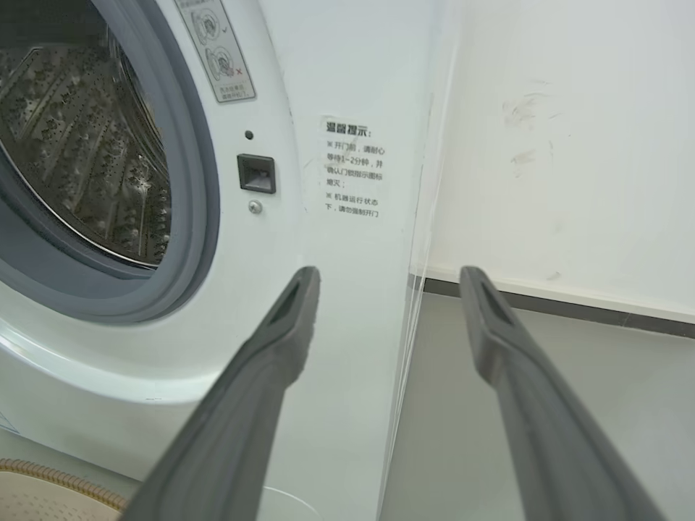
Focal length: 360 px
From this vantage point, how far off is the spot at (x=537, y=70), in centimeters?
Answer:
61.8
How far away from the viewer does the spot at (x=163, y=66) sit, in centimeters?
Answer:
20.5
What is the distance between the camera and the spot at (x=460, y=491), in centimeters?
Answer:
50.7
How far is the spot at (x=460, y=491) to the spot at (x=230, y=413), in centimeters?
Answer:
57.0
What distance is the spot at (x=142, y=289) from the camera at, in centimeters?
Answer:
30.9
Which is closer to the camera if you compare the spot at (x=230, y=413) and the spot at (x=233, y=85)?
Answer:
spot at (x=230, y=413)
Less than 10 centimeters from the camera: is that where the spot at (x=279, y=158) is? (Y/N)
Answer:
N.
